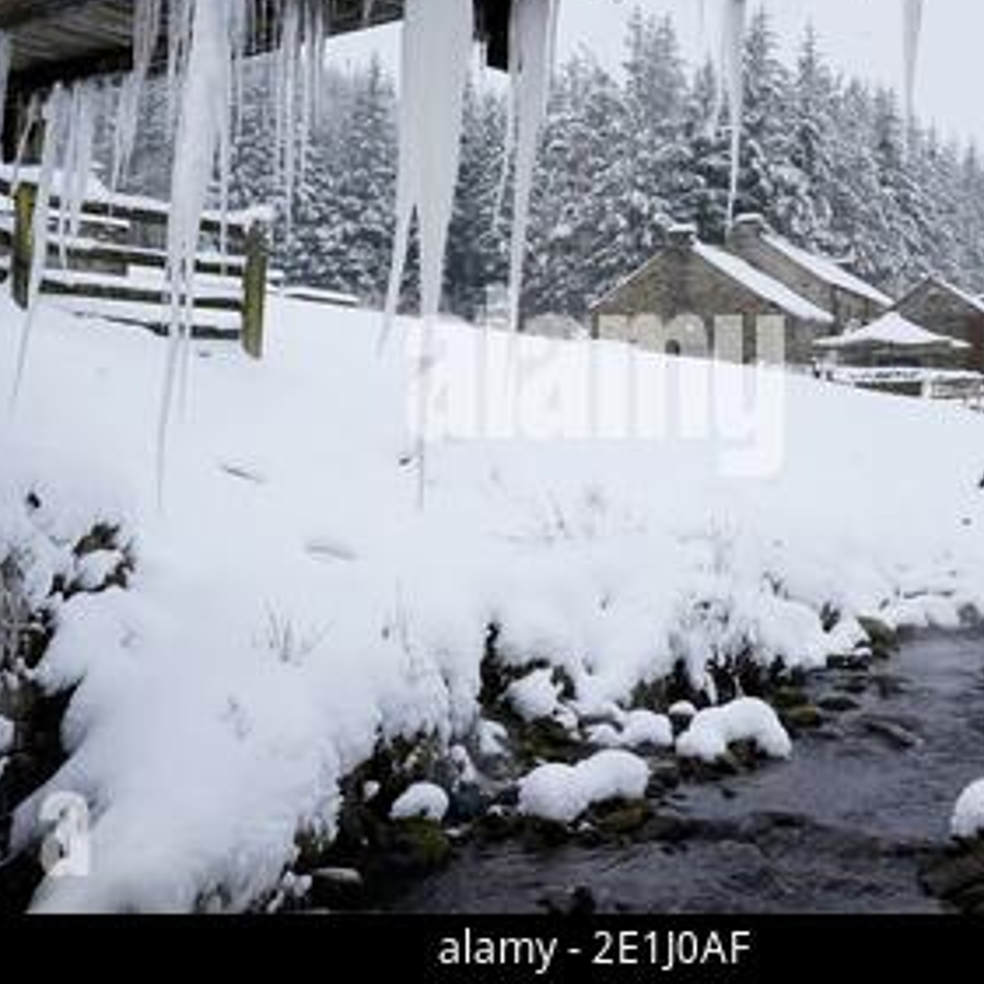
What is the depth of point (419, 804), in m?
5.32
